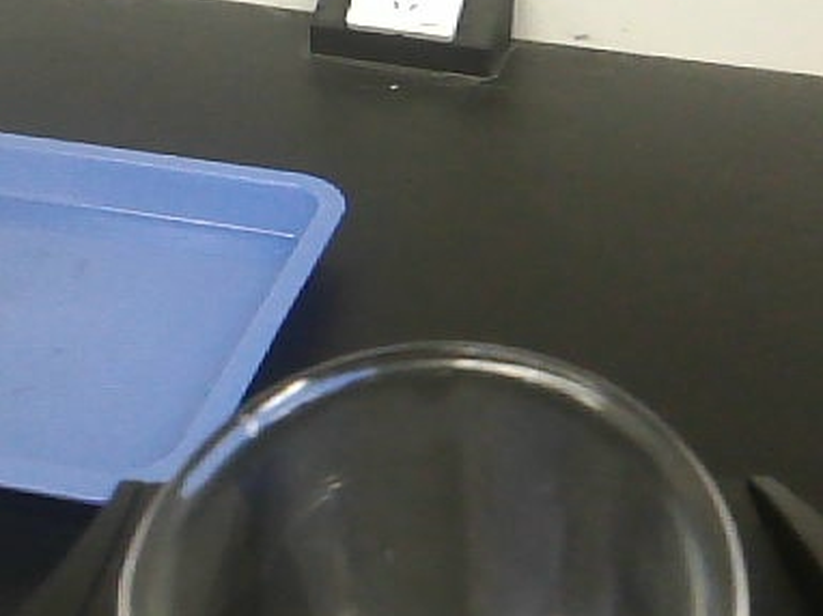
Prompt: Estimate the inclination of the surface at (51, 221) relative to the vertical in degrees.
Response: 88

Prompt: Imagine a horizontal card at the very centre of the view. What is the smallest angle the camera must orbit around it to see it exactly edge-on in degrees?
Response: 35

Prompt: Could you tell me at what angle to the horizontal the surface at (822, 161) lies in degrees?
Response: 0

